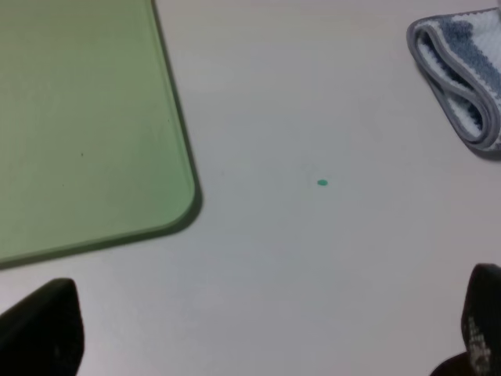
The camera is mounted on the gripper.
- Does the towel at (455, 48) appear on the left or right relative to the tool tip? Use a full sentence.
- With respect to the fingers, the towel at (455, 48) is located on the right.
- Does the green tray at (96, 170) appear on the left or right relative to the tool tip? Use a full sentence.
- With respect to the fingers, the green tray at (96, 170) is located on the left.
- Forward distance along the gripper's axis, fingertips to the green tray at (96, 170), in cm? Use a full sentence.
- The forward distance from the fingertips along the tool axis to the green tray at (96, 170) is 26.3 centimetres.
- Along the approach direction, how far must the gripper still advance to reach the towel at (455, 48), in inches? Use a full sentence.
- Only counting the approach direction, the towel at (455, 48) is forward of the fingertip plane by 13.6 inches.
